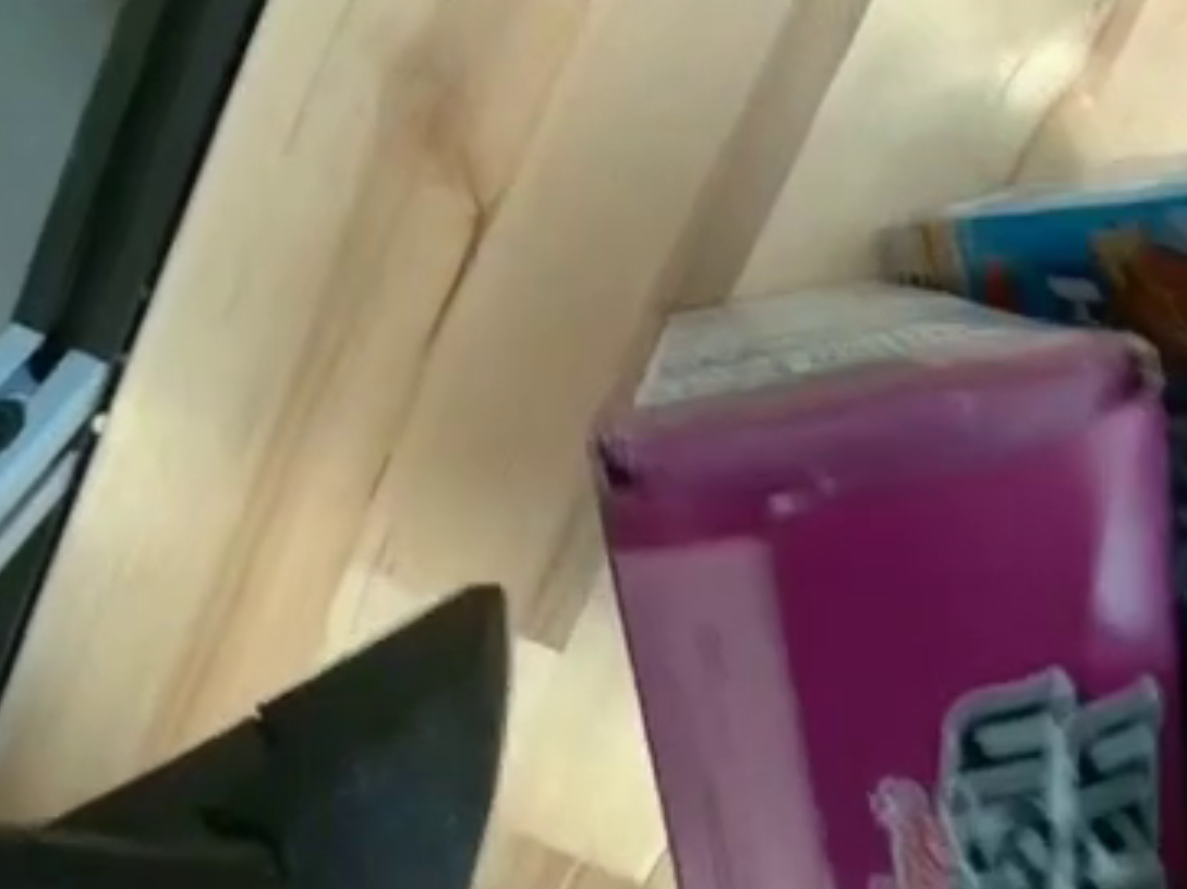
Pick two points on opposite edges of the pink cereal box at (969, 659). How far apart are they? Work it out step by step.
Real size: about 4.0 cm
Opposite edges: (637, 680), (1178, 647)
Size in the image = sqrt((1178 - 637)^2 + (680 - 647)^2) = 542 px
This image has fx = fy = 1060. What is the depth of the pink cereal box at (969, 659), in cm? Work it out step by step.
Depth = focal length * real size / size in the image = 1060 * 4.0 / 542 = 7.8 cm
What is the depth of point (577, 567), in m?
0.20
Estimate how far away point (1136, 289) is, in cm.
9.5
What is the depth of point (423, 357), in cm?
19.4
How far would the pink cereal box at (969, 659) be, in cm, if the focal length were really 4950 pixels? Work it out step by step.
Depth = focal length * real size / size in the image = 4950 * 4.0 / 542 = 36.5 cm
